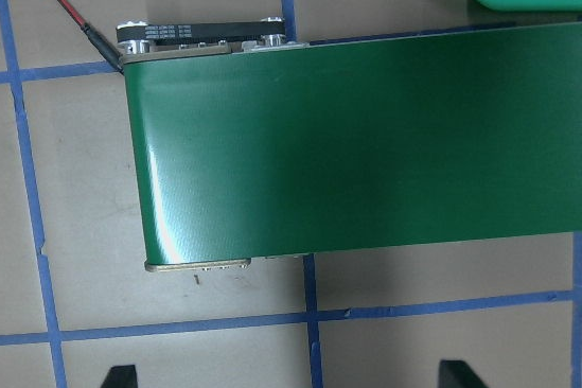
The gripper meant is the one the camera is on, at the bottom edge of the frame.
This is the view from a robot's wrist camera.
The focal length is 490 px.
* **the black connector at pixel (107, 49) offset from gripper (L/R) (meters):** 0.130 to the left
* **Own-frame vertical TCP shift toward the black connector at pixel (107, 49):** up
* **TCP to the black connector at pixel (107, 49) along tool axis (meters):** 0.270
